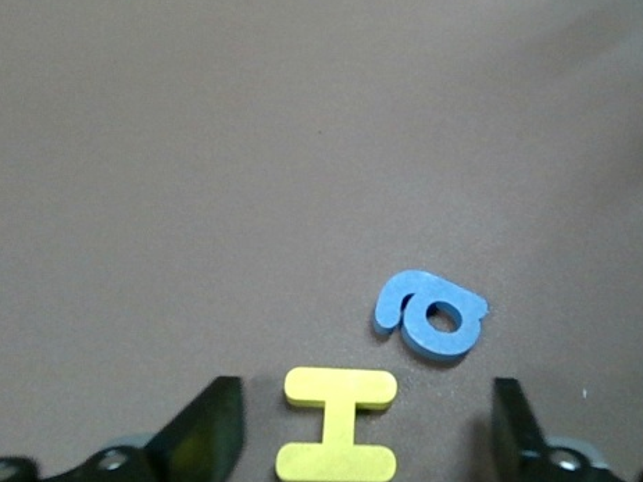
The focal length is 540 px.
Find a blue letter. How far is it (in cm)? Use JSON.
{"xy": [428, 316], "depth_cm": 17.3}
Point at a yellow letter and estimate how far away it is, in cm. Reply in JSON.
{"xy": [339, 428], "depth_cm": 14.6}
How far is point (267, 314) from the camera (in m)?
0.168
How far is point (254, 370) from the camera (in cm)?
15.9
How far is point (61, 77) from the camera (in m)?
0.206
